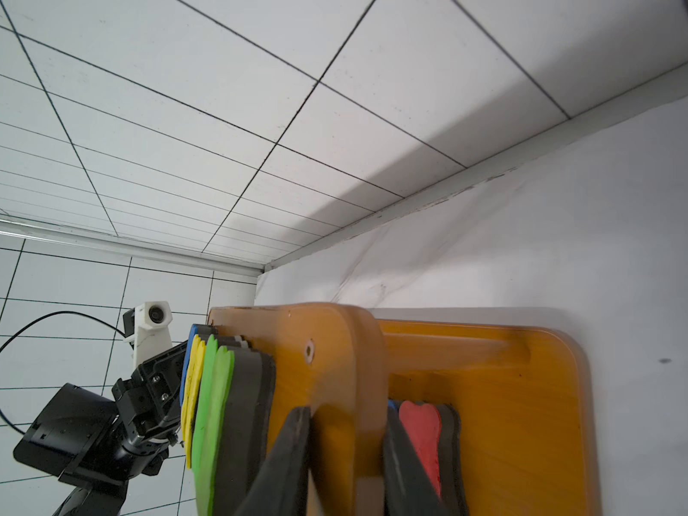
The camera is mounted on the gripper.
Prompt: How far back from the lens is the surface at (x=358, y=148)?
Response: 25.0 cm, roughly.

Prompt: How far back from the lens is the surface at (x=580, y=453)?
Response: 13.7 cm, roughly.

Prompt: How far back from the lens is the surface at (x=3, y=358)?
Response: 50.2 cm, roughly.

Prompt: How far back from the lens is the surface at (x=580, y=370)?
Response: 14.4 cm, roughly.

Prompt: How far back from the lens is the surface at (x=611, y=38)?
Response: 15.2 cm, roughly.

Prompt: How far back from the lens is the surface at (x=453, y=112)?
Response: 20.7 cm, roughly.

